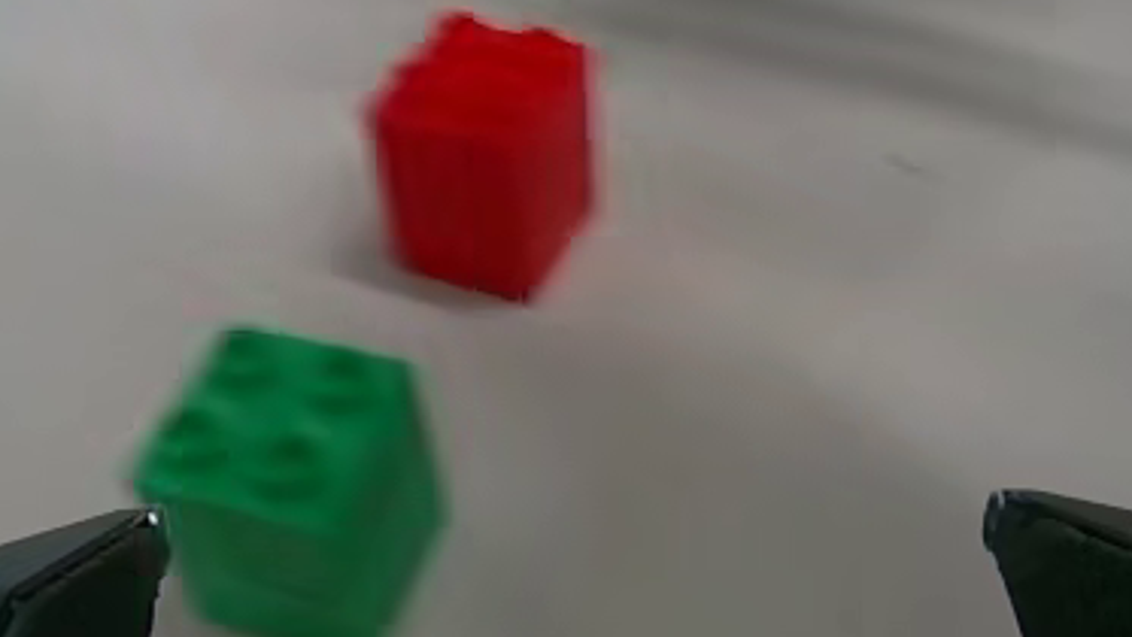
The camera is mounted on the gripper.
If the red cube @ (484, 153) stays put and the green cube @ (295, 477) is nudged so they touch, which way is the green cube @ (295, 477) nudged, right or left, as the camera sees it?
right

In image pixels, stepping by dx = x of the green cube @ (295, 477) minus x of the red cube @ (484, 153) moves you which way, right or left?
left

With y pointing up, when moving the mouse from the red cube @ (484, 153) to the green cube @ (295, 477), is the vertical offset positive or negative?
negative

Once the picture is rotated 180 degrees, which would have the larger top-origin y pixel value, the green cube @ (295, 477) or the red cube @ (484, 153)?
the red cube

